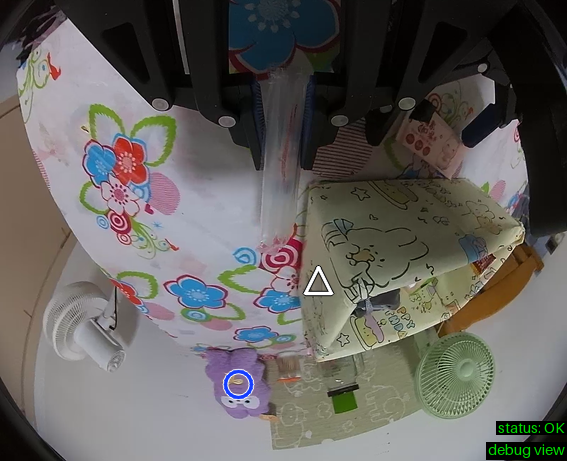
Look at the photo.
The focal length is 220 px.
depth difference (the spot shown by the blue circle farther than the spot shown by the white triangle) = 224 millimeters
